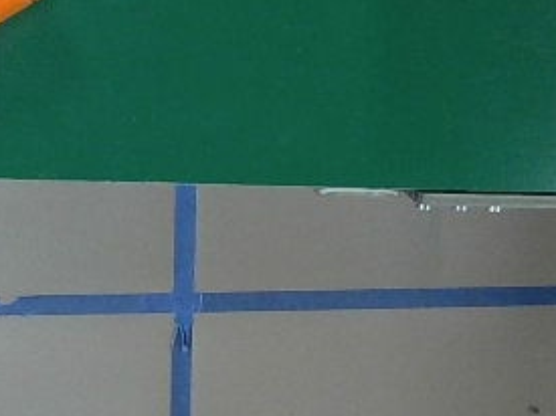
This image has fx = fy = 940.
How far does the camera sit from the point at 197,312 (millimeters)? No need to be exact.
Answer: 453
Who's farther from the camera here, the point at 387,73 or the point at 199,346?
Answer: point at 199,346
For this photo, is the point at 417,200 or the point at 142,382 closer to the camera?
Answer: point at 417,200
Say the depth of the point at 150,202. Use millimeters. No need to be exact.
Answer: 434
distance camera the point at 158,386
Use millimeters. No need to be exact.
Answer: 461
